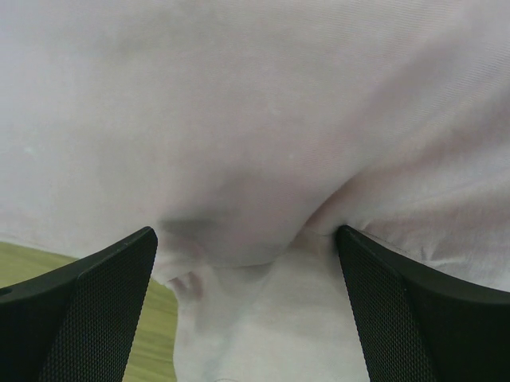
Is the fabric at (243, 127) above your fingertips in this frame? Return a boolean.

True

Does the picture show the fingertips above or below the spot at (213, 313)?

Above

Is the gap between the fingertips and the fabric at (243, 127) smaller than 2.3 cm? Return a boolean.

False

